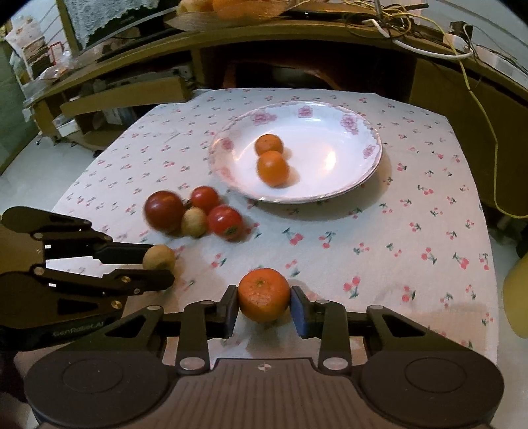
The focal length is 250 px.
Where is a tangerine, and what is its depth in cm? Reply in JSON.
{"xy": [264, 293], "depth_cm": 13.0}
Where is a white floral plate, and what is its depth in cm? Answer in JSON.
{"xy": [363, 131], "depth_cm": 24.1}
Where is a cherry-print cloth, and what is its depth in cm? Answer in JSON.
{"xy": [412, 214], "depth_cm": 20.1}
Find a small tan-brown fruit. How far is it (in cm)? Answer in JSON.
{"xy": [158, 257], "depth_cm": 18.2}
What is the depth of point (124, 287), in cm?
14.4
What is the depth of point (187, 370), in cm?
5.3
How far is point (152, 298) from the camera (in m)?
0.191
